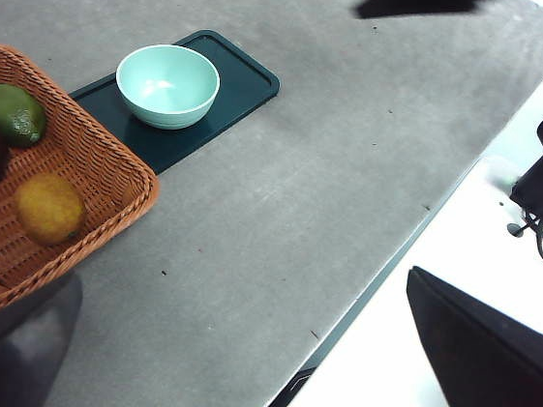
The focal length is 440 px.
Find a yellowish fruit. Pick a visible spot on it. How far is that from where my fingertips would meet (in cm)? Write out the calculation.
Where the fingertips would meet: at (249, 280), depth ~ 12.3 cm
Yellowish fruit: at (50, 209), depth ~ 40.1 cm
Forward = object depth - fingertip depth = 40.1 - 12.3 = 27.8 cm
Right of the fingertips ~ -17.9 cm
Down from the fingertips ~ 0.1 cm
Distance = sqrt(forward**2 + right**2 + down**2) = sqrt(27.8**2 + (-17.9)**2 + 0.1**2) = 33.1 cm
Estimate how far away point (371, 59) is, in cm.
69.0
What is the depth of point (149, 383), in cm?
37.5
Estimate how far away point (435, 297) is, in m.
0.10
